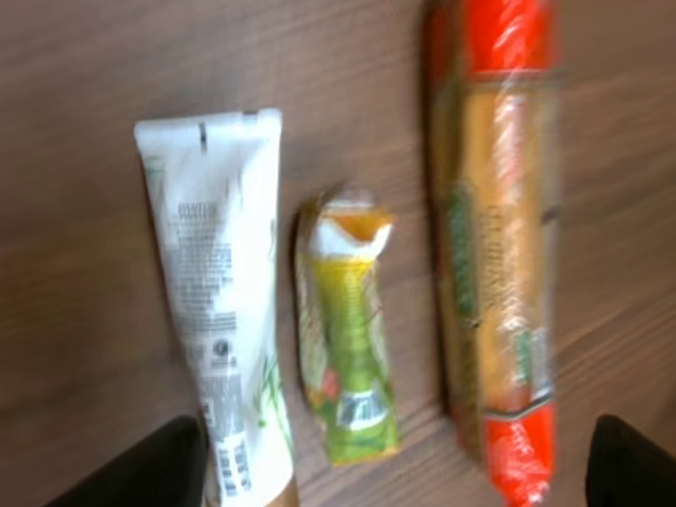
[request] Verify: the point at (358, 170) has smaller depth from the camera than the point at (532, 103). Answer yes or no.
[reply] no
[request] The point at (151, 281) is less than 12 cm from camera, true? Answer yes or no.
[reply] no
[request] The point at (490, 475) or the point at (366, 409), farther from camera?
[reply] the point at (490, 475)
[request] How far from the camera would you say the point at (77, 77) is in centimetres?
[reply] roughly 25.4 cm
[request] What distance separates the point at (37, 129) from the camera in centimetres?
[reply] roughly 25.3 cm
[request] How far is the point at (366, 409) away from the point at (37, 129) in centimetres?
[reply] roughly 20.3 cm
